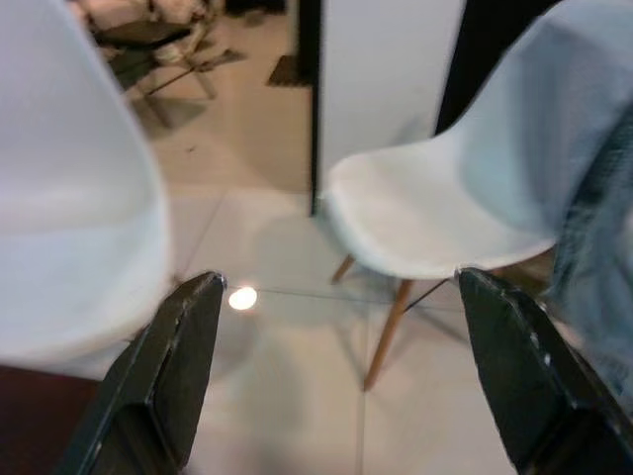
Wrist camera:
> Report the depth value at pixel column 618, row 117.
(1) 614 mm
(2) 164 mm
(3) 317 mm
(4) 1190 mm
1
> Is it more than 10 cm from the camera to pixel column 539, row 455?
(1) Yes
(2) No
2
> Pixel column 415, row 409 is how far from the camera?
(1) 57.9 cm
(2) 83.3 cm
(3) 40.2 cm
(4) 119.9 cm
2
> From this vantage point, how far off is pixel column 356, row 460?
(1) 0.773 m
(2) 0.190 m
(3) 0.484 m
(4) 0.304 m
1
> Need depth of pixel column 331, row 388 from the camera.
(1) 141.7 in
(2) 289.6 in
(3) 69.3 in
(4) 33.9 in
4
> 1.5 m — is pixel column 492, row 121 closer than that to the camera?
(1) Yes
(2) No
1
